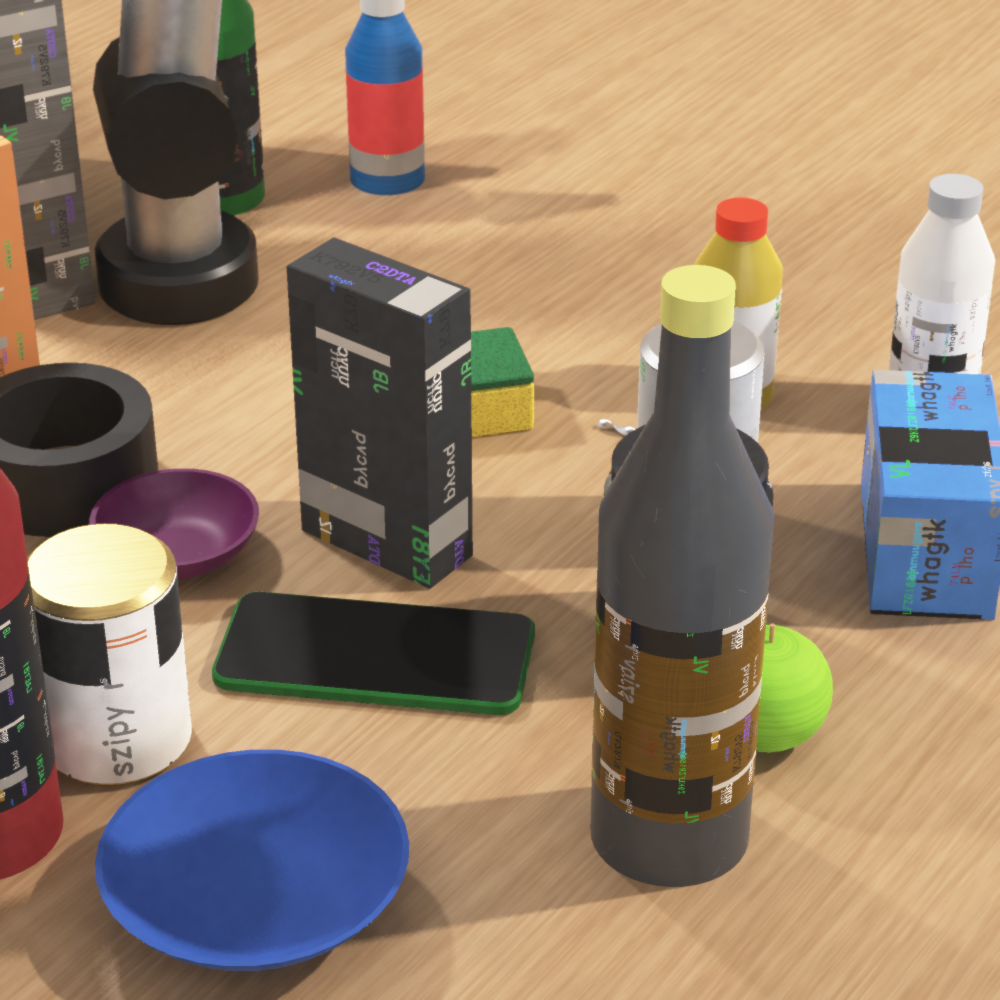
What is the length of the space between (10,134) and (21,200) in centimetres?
4.5

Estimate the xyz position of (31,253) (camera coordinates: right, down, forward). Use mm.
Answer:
(-294, -154, 1530)

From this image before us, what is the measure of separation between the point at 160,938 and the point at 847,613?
423 mm

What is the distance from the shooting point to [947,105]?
5.936 feet

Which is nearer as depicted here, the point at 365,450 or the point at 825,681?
the point at 825,681

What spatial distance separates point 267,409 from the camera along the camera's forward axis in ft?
4.825

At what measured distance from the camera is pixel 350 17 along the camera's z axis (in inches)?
76.35

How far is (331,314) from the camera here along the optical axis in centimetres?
126.6

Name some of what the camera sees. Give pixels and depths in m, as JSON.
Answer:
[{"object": "bowl", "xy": [252, 859], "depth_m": 1.145}]

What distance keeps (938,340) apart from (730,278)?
44.3cm

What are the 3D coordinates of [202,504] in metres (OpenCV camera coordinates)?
(-0.167, 0.003, 1.371)

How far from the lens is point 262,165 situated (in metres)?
1.679

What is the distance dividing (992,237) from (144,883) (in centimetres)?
80.1

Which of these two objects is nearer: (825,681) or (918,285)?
(825,681)

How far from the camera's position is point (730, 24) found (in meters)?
1.928

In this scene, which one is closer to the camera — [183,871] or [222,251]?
[183,871]

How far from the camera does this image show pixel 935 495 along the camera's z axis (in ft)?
4.133

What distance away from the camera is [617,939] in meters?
1.108
